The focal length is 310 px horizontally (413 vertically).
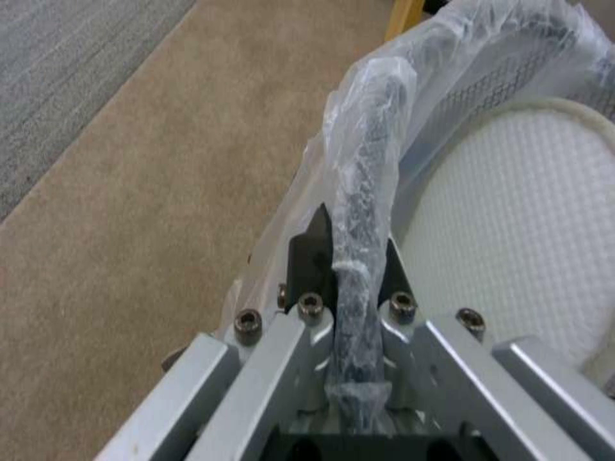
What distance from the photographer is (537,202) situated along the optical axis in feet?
0.449

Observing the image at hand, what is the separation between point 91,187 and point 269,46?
0.515 meters

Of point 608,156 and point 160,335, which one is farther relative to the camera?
point 160,335

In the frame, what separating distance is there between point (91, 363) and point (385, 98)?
0.449m

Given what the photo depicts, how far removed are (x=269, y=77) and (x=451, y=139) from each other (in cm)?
66.9

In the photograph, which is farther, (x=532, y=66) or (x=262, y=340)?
(x=532, y=66)

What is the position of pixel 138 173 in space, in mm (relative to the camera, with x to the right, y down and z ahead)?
(-297, -79, 551)

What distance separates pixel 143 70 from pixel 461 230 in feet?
2.414

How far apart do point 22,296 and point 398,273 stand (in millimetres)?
525

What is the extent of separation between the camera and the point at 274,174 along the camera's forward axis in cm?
61.2

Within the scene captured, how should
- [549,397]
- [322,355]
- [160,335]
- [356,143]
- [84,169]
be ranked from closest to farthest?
[549,397], [322,355], [356,143], [160,335], [84,169]

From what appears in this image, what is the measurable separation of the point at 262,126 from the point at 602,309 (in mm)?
620

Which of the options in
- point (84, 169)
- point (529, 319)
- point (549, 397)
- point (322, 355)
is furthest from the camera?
point (84, 169)

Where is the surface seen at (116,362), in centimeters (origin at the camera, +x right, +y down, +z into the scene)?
(-24.8, 12.8, 40.5)

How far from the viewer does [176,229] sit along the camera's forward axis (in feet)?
1.685

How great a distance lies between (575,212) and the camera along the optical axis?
5.02 inches

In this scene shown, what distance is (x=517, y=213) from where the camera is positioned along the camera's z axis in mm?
141

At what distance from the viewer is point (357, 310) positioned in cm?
9.5

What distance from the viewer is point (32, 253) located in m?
0.449

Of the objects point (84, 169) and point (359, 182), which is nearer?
point (359, 182)

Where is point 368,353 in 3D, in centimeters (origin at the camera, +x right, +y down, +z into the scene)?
(1.9, 2.7, 9.3)

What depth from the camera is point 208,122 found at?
0.644m

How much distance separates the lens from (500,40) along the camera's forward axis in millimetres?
131
